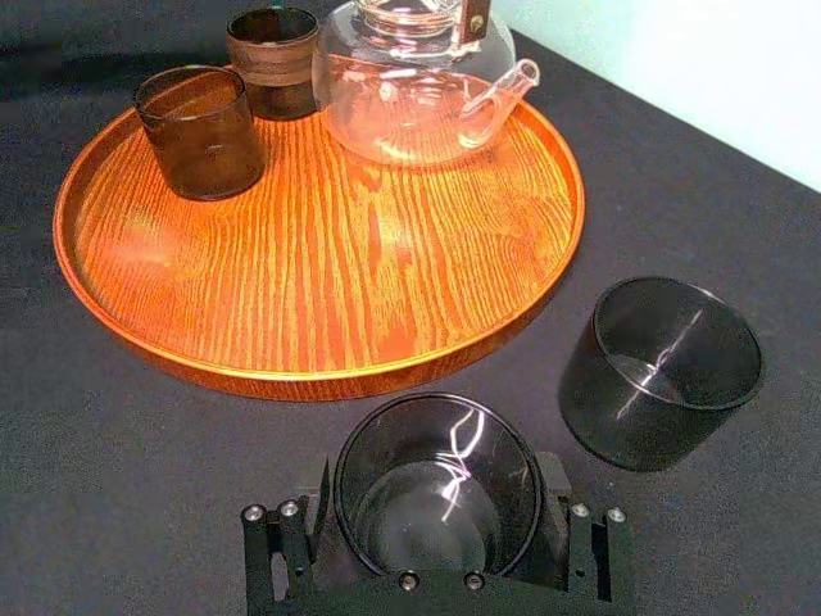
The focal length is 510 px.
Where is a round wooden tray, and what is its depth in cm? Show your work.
Pixel: (322, 270)
Endpoints: (58, 257), (576, 249)
Span in the image = √((576 − 58)² + (257 − 249)²) = 518 px
Actual span ≈ 28.4 cm
Distance from the camera = focal length × actual span ÷ span in the image = 510 × 28.4 ÷ 518 = 28.0 cm
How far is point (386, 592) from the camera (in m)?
0.120
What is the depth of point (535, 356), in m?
0.259
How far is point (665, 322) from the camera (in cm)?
23.2
